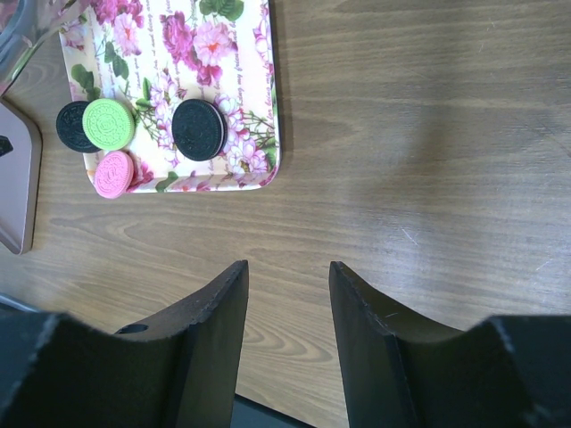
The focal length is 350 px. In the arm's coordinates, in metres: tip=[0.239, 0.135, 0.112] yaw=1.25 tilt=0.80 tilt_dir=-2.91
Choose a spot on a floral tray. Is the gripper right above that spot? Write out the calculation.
Floral tray: at (141, 53)
Where the gripper would land: (358, 211)
Gap right in the picture ≈ -0.183 m
Gap up in the picture ≈ 0.116 m
Picture right, in the arm's axes = (cos(yaw), sin(yaw)) = (cos(1.25), sin(1.25)) = (0.315, 0.949)
Picture up, in the arm's axes = (-sin(yaw), cos(yaw)) = (-0.949, 0.315)
Move = gap right · picture right + gap up · picture up = -0.183 · (0.315, 0.949) + 0.116 · (-0.949, 0.315) = (-0.168, -0.137) m
New position = tip + move = (0.239, 0.135) + (-0.168, -0.137) = (0.071, -0.002) m
Distance to move = √((-0.168)² + (-0.137)²) = 0.217 m
Lined up (within 0.02 m)? 0.217 ≥ 0.02, so no
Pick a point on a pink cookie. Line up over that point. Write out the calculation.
Pink cookie: at (116, 169)
Where the gripper would land: (358, 211)
Gap right in the picture ≈ -0.217 m
Gap up in the picture ≈ 0.022 m
Picture right, in the arm's axes = (cos(yaw), sin(yaw)) = (cos(1.25), sin(1.25)) = (0.315, 0.949)
Picture up, in the arm's axes = (-sin(yaw), cos(yaw)) = (-0.949, 0.315)
Move = gap right · picture right + gap up · picture up = -0.217 · (0.315, 0.949) + 0.022 · (-0.949, 0.315) = (-0.089, -0.199) m
New position = tip + move = (0.239, 0.135) + (-0.089, -0.199) = (0.150, -0.064) m
Distance to move = √((-0.089)² + (-0.199)²) = 0.218 m
Already lined up (within 0.02 m)? 0.218 ≥ 0.02, so no
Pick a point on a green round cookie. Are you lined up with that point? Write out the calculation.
Green round cookie: at (108, 120)
Where the gripper would land: (358, 211)
Gap right in the picture ≈ -0.216 m
Gap up in the picture ≈ 0.064 m
Picture right, in the arm's axes = (cos(yaw), sin(yaw)) = (cos(1.25), sin(1.25)) = (0.315, 0.949)
Picture up, in the arm's axes = (-sin(yaw), cos(yaw)) = (-0.949, 0.315)
Move = gap right · picture right + gap up · picture up = -0.216 · (0.315, 0.949) + 0.064 · (-0.949, 0.315) = (-0.129, -0.185) m
New position = tip + move = (0.239, 0.135) + (-0.129, -0.185) = (0.110, -0.050) m
Distance to move = √((-0.129)² + (-0.185)²) = 0.226 m
Lined up (within 0.02 m)? 0.226 ≥ 0.02, so no
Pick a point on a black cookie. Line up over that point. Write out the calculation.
Black cookie: at (199, 125)
Where the gripper would land: (358, 211)
Gap right in the picture ≈ -0.116 m
Gap up in the picture ≈ 0.057 m
Picture right, in the arm's axes = (cos(yaw), sin(yaw)) = (cos(1.25), sin(1.25)) = (0.315, 0.949)
Picture up, in the arm's axes = (-sin(yaw), cos(yaw)) = (-0.949, 0.315)
Move = gap right · picture right + gap up · picture up = -0.116 · (0.315, 0.949) + 0.057 · (-0.949, 0.315) = (-0.091, -0.092) m
New position = tip + move = (0.239, 0.135) + (-0.091, -0.092) = (0.148, 0.043) m
Distance to move = √((-0.091)² + (-0.092)²) = 0.129 m
Already lined up (within 0.02 m)? 0.129 ≥ 0.02, so no
